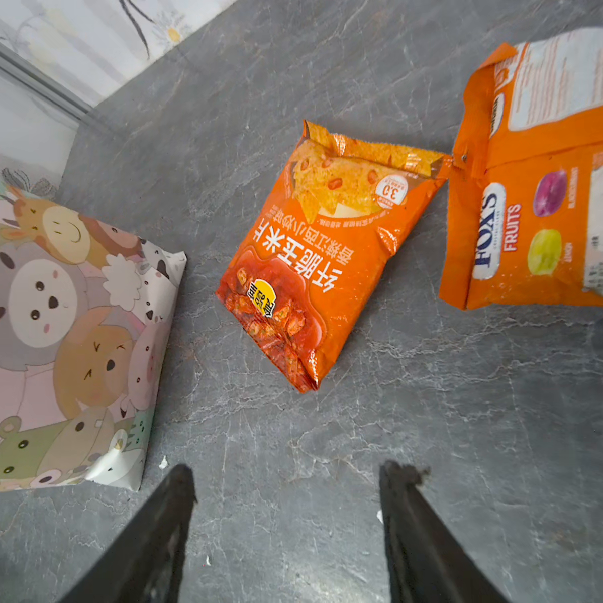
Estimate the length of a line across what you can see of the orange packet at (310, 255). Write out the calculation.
Real span: about 14.2 cm
Endpoints: (257, 343), (379, 143)
Span in pixels = sqrt((379 - 257)^2 + (343 - 143)^2) = 234 px
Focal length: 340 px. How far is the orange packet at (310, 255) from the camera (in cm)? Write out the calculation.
Distance from the camera = focal length * real span / span in pixels = 340 * 14.2 / 234 = 20.6 cm
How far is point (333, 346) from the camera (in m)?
0.198
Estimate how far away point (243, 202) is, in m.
0.312
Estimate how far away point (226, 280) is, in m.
0.276
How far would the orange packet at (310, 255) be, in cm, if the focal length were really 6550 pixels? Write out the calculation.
Distance from the camera = focal length * real span / span in pixels = 6550 * 14.2 / 234 = 397.5 cm
